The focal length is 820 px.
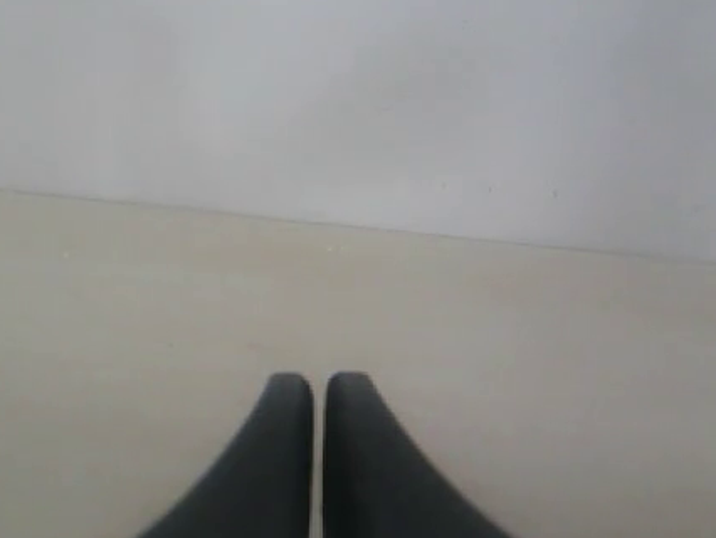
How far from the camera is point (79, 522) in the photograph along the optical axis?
390mm

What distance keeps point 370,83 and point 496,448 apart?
0.32 m

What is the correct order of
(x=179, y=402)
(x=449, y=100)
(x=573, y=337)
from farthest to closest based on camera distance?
(x=449, y=100) → (x=573, y=337) → (x=179, y=402)

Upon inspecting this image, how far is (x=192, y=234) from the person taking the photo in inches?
26.56

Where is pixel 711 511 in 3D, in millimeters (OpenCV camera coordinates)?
(177, 121, 428)

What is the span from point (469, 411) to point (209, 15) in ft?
1.19

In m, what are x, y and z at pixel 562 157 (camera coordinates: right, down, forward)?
(0.164, -0.090, 0.673)

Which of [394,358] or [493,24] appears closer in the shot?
[394,358]

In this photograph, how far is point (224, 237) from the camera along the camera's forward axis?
26.52 inches

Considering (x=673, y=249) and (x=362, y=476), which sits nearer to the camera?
(x=362, y=476)

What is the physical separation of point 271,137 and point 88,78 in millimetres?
156

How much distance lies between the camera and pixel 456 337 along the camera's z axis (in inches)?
22.30

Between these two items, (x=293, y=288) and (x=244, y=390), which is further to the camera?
(x=293, y=288)

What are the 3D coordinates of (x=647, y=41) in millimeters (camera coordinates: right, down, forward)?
(212, -167, 618)

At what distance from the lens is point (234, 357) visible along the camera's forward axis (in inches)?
20.32

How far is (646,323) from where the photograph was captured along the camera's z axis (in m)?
0.60

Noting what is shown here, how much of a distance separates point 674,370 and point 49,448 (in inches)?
15.15

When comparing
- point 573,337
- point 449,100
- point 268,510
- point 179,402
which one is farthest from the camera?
point 449,100

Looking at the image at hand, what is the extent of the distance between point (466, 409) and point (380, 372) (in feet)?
0.18

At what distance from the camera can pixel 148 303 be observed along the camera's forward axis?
57.1 centimetres

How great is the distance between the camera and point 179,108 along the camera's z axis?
2.205 ft

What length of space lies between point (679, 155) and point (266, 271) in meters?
0.34

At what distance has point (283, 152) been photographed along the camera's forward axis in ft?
2.25
